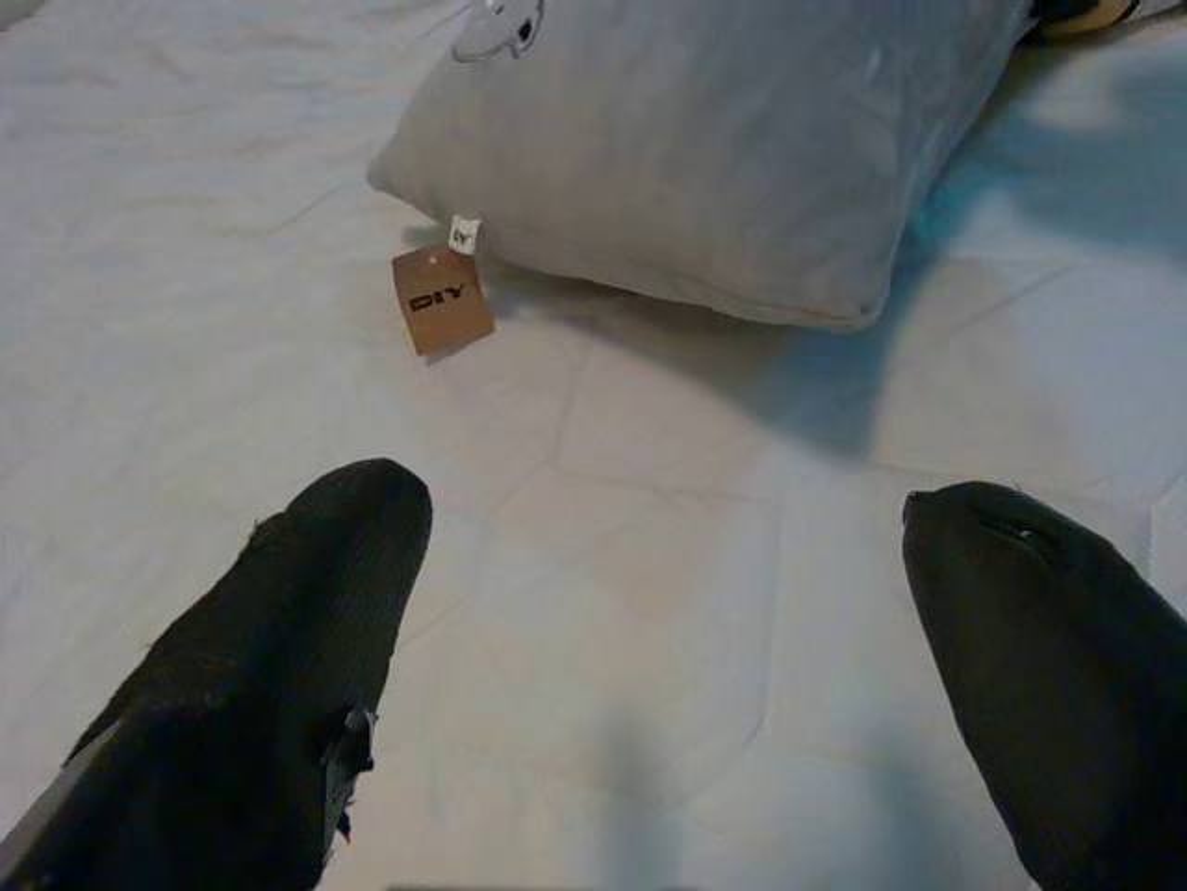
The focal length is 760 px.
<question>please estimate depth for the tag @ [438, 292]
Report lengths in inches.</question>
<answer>The tag @ [438, 292] sits about 13.1 inches away.</answer>
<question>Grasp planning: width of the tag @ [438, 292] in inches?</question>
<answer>Close to 1.4 inches.</answer>
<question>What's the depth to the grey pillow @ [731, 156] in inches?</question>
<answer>8.7 inches, roughly.</answer>
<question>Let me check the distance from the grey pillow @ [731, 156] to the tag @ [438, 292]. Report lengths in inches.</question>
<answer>That's roughly 6.2 inches.</answer>
